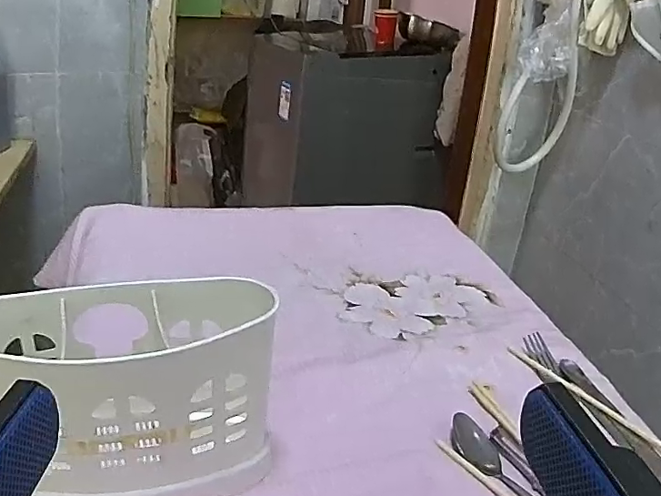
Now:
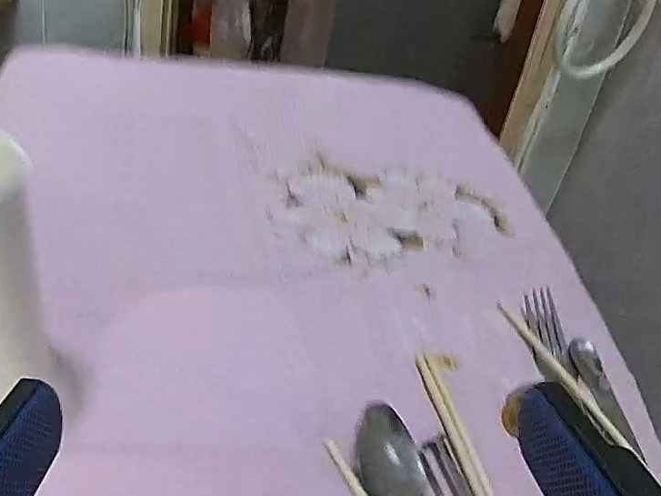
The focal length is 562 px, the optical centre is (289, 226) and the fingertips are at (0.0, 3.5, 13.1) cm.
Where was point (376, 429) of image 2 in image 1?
[464, 427]
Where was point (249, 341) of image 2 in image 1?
[364, 396]
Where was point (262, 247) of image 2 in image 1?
[342, 338]
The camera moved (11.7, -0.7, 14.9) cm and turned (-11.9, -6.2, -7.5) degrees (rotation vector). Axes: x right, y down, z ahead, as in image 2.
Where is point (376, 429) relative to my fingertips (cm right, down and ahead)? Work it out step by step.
Same point in image 1: (464, 427)
Lens distortion: too large to triangulate
Estimated depth ≈ 24.4 cm
Right of the camera ≈ 4.0 cm
Down from the camera ≈ 9.3 cm
From the fingertips = (right, down, depth) − fingertips = (4.0, 9.3, 24.4) − (0.0, 3.5, 13.1) = (4.0, 5.8, 11.3) cm
Is that point where the fingertips would close? no
